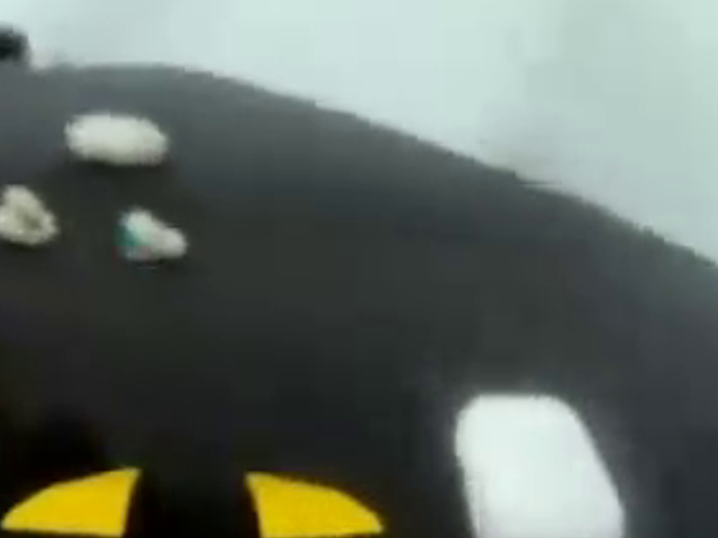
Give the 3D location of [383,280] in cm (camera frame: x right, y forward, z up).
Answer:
(1.2, 25.7, -0.5)

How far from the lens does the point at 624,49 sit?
480mm

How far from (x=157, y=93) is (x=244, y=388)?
521 mm

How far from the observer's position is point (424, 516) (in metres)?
0.134

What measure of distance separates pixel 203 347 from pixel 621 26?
519 millimetres

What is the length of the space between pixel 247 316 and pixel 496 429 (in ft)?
0.329

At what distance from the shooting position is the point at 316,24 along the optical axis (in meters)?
0.670

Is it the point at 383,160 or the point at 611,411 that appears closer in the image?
the point at 611,411

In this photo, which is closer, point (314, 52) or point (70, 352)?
point (70, 352)

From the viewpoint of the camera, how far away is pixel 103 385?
0.144 m

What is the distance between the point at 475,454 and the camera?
149 mm

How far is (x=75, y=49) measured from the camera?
99.2cm

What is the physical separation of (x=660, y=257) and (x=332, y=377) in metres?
0.376

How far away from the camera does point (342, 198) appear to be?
0.353 meters

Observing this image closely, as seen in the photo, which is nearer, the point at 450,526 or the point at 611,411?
the point at 450,526

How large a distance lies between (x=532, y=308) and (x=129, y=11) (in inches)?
36.40

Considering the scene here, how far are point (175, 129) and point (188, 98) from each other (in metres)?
0.165

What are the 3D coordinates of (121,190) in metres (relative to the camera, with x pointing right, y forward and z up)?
(-0.131, 0.280, 0.044)

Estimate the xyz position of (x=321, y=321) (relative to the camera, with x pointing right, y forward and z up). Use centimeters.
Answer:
(-1.4, 21.0, -2.0)

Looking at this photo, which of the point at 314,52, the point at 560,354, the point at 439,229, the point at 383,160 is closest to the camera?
the point at 560,354

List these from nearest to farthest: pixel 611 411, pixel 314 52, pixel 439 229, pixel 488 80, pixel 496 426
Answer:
pixel 496 426 < pixel 611 411 < pixel 439 229 < pixel 488 80 < pixel 314 52

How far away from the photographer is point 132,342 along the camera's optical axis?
0.167 meters

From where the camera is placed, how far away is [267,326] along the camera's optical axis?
198mm
